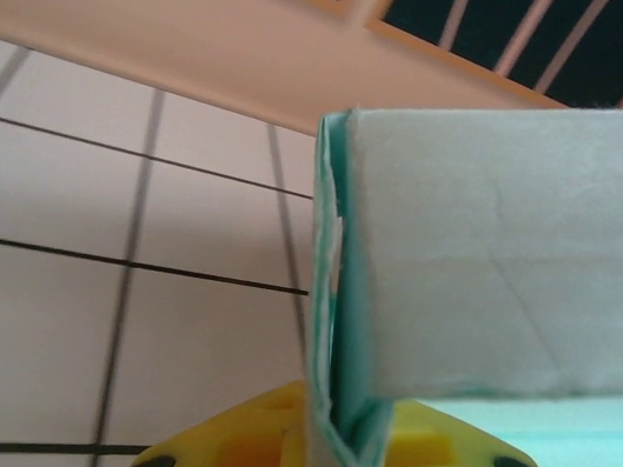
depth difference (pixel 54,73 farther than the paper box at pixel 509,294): 11.7 in
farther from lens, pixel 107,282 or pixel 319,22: Pixel 319,22
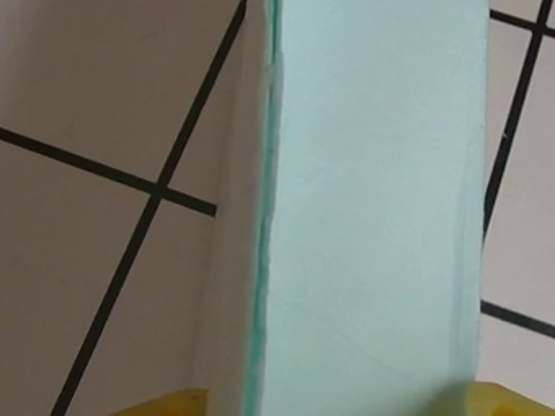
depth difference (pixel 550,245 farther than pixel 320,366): 4.5 in
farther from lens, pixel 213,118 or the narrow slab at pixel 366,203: Pixel 213,118
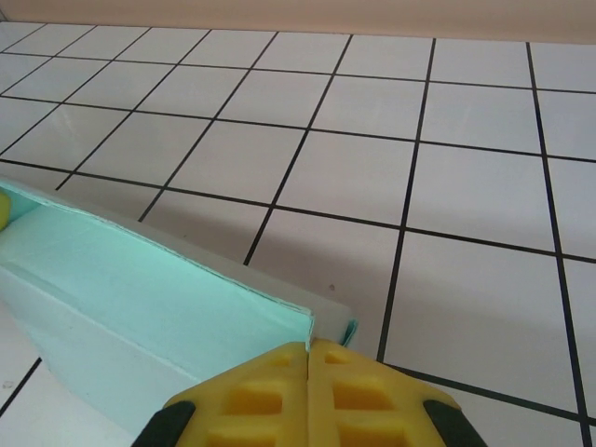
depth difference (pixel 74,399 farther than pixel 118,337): 3.7 in
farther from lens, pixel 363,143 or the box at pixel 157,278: Pixel 363,143
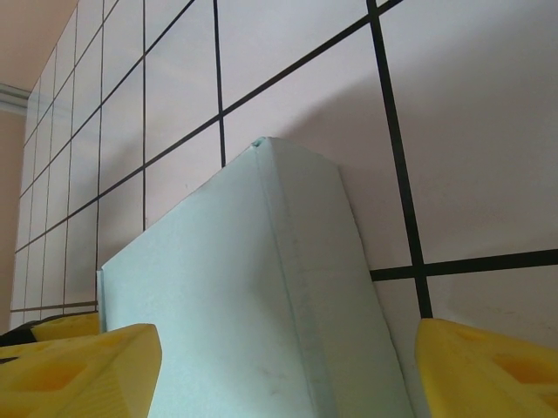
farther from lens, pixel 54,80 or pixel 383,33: Pixel 54,80
